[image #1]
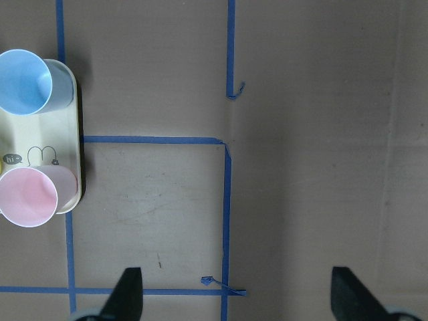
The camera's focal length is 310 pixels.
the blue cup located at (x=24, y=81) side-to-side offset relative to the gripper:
left: 0.274 meters
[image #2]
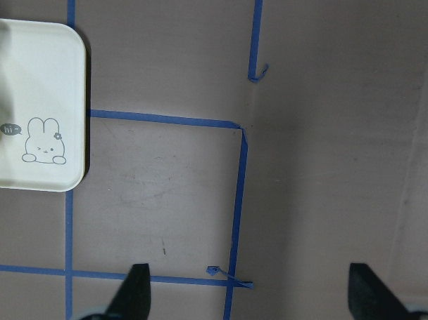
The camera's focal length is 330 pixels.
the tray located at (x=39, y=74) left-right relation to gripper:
left
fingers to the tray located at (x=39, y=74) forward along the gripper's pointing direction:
0.285 meters
